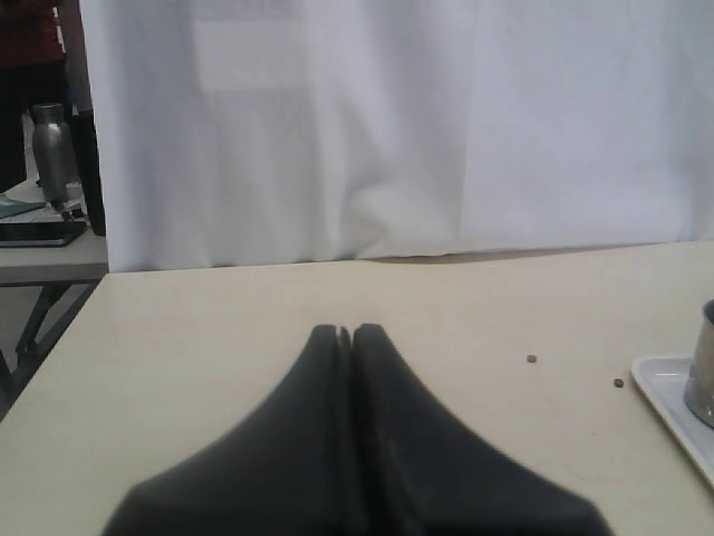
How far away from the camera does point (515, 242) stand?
0.69m

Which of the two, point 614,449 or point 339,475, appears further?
point 614,449

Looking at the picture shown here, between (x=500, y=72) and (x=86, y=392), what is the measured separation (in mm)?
521

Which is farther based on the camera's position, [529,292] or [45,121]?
[45,121]

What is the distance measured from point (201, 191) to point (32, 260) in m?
0.30

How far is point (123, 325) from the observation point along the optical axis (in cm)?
56.6

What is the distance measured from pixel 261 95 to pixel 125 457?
15.12 inches

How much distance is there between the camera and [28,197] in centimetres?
101.9

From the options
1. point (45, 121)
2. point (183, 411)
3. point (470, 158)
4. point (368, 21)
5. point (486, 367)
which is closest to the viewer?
point (183, 411)

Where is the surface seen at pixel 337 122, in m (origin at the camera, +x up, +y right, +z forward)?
(0.136, -0.019, 0.621)

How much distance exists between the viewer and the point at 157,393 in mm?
462

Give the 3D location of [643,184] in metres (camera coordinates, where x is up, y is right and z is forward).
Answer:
(0.072, 0.358, 0.687)

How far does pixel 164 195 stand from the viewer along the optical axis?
0.65 m

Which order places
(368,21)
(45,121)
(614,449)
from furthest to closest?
(45,121), (368,21), (614,449)

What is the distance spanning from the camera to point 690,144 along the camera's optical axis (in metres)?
0.68

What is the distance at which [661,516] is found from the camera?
0.34m

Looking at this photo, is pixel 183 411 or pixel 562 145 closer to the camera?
pixel 183 411

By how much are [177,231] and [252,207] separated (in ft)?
0.32

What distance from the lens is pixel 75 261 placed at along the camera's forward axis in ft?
2.46

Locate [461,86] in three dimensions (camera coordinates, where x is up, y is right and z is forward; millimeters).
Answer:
(174, 119, 613)

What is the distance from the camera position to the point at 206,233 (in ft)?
2.19

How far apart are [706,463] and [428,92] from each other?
42.7 centimetres

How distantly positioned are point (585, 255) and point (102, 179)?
23.19 inches
